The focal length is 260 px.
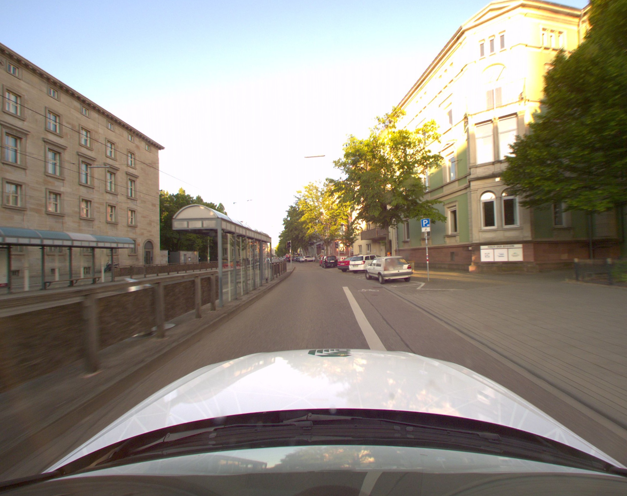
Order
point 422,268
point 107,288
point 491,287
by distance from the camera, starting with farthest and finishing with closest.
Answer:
point 422,268, point 491,287, point 107,288

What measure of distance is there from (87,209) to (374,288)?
36.3 metres

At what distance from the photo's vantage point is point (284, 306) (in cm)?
800

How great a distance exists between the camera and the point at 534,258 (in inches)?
579

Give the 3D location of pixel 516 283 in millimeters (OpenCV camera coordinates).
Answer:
(8495, 1455, 10410)

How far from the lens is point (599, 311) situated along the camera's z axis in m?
5.52

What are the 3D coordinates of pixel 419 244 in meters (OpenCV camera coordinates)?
(9.69, -0.32, 23.07)

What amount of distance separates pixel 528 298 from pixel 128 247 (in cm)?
2146

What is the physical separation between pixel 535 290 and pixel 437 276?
6.05 metres

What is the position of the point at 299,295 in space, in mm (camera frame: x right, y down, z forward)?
(-521, 1854, 10312)

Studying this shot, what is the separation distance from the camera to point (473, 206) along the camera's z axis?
50.5ft

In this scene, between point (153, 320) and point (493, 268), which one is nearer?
point (153, 320)

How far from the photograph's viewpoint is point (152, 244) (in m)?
42.4

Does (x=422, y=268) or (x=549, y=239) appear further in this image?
(x=422, y=268)

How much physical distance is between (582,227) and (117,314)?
23011mm

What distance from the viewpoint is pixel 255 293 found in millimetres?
10376

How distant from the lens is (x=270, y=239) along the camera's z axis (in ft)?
50.9

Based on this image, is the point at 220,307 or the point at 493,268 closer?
the point at 220,307

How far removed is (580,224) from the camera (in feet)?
50.6

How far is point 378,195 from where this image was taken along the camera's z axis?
635 inches

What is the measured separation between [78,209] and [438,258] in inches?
1507

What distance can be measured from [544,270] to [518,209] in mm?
3594

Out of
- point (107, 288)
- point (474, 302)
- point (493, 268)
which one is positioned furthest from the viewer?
point (493, 268)
